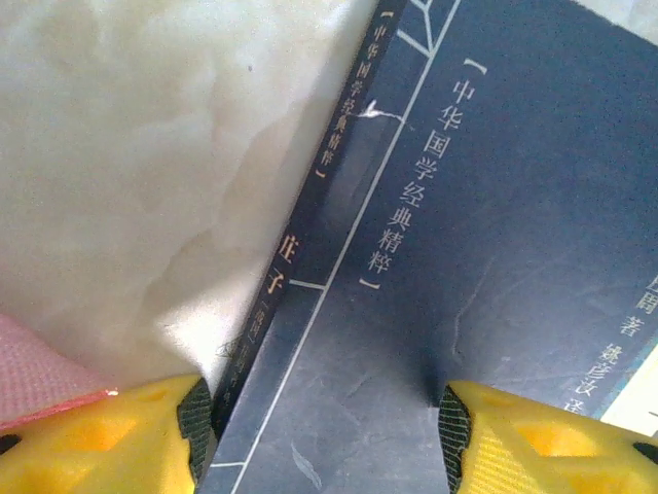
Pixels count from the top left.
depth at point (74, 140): 2.5 inches.
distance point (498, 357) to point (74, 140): 4.3 inches.
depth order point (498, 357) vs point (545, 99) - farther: Point (498, 357).
